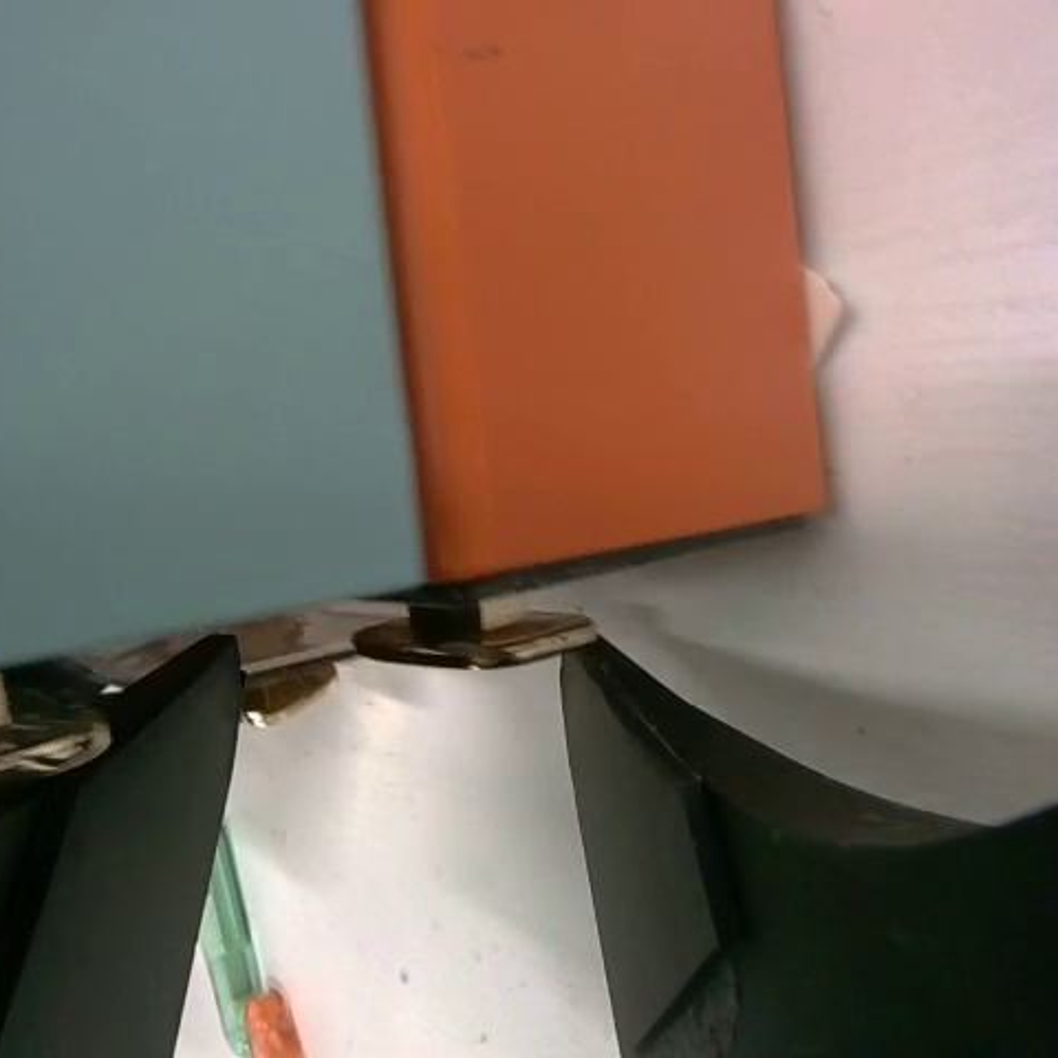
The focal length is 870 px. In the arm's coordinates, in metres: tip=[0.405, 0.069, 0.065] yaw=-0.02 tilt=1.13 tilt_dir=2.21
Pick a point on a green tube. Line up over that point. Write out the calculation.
Green tube: at (230, 948)
Where the gripper would land: (565, 620)
Error right in the picture ≈ -0.165 m
Error up in the picture ≈ -0.142 m
Picture right, in the arm's axes = (cos(yaw), sin(yaw)) = (cos(-0.02), sin(-0.02)) = (1.000, -0.020)
Picture up, in the arm's axes = (-sin(yaw), cos(yaw)) = (0.020, 1.000)
Move = error right × picture right + error up × picture up = -0.165 × (1.000, -0.020) + (-0.142) × (0.020, 1.000) = (-0.168, -0.139) m
Goal = tip + move = (0.405, 0.069) + (-0.168, -0.139) = (0.237, -0.070) m
Length of the move = √((-0.168)² + (-0.139)²) = 0.218 m
Lined up before the move (within 0.02 m)? 0.218 ≥ 0.02, so no
